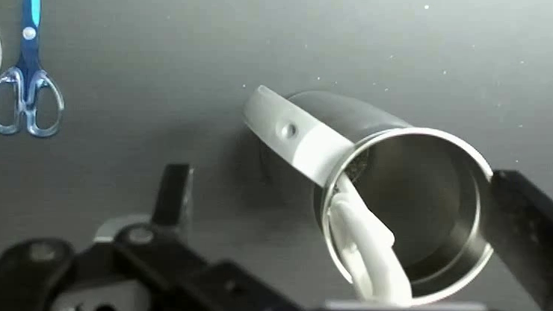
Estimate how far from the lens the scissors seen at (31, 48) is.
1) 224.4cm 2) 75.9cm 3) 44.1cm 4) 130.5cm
3) 44.1cm
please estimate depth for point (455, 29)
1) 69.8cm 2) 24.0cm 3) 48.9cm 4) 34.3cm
3) 48.9cm
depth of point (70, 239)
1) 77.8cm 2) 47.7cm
2) 47.7cm
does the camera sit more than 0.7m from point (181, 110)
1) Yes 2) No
2) No
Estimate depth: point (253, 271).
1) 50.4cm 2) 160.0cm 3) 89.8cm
1) 50.4cm
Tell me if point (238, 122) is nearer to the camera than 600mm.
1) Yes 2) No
1) Yes
